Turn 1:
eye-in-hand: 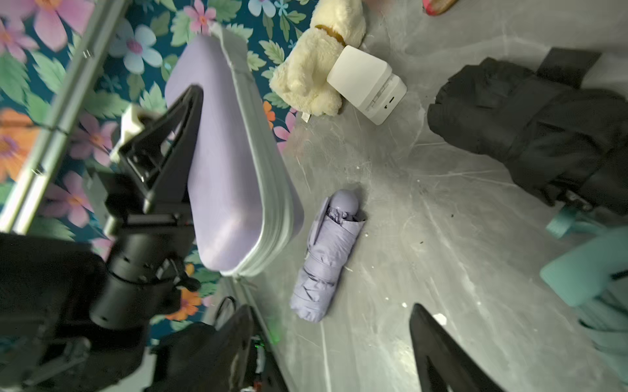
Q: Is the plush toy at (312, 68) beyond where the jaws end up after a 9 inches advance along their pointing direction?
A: Yes.
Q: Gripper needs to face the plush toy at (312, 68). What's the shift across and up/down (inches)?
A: Left by 0.9 inches / up by 3.8 inches.
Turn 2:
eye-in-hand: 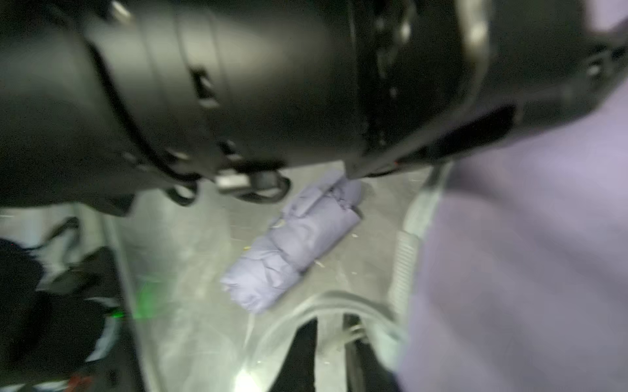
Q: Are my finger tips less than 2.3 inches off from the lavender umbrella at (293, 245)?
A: No.
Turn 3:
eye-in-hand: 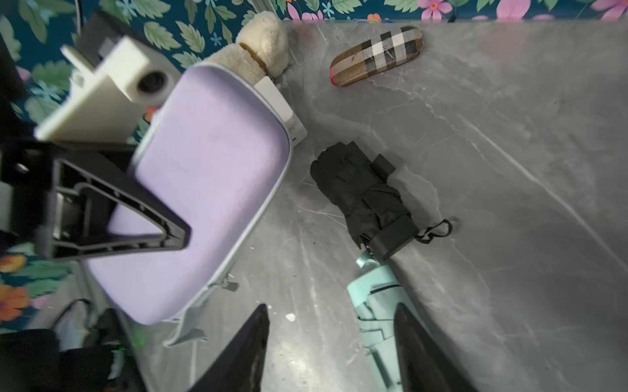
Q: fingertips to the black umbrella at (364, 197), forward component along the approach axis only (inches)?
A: 6.8 inches.
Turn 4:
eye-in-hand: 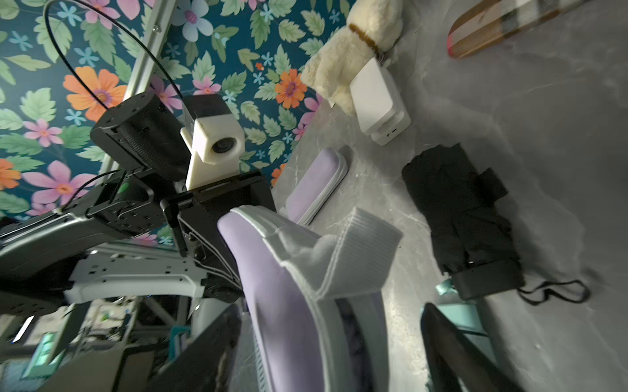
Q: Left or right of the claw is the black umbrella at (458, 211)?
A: Right.
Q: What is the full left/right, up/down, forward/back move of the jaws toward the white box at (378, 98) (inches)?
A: Right by 3.4 inches / up by 2.1 inches / forward by 13.0 inches.
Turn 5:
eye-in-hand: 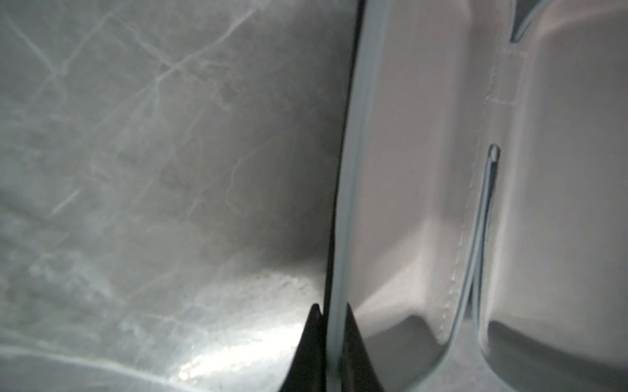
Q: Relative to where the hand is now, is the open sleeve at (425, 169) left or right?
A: Right.
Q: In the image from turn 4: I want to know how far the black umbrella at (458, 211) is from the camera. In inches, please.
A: 9.0 inches.
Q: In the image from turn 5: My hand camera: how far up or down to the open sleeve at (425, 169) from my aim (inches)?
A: Up by 1.9 inches.
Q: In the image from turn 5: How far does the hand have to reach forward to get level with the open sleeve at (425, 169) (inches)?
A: 1.6 inches.
